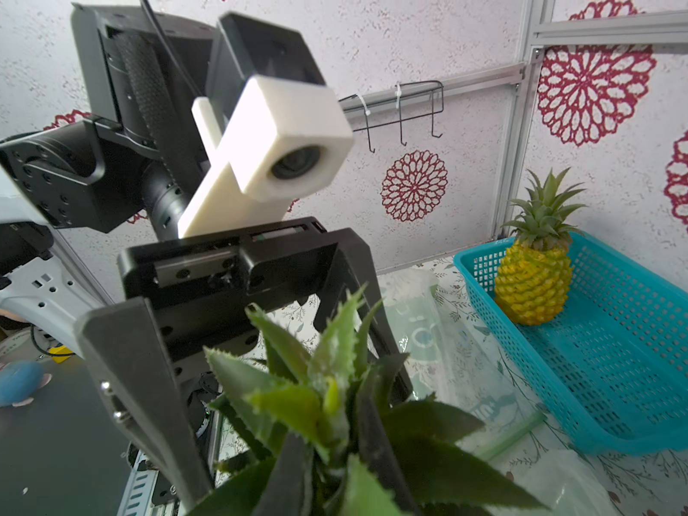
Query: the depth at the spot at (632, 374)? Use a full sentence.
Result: The z-distance from the camera to the spot at (632, 374) is 46.4 cm.
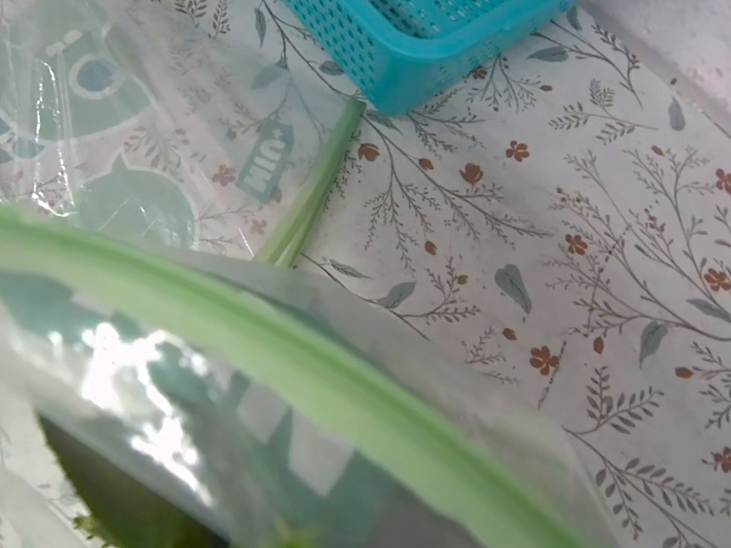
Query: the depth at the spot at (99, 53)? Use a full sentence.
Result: The z-distance from the camera to the spot at (99, 53) is 37.7 cm.
